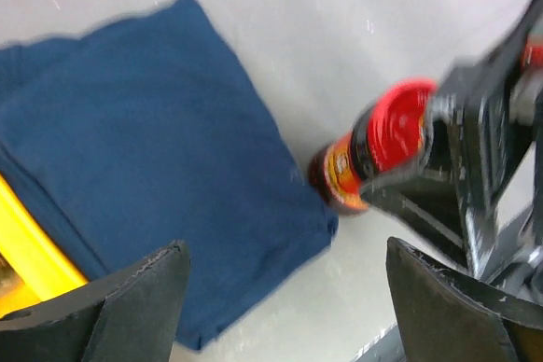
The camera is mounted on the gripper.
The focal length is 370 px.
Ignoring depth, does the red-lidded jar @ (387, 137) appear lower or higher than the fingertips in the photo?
Higher.

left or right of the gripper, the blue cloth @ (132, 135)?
Left.

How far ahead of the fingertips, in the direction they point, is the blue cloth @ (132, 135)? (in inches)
4.8 inches.

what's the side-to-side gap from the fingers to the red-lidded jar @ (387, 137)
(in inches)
2.1 inches right.

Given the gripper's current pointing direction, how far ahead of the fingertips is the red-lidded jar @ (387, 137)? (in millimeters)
72 millimeters.

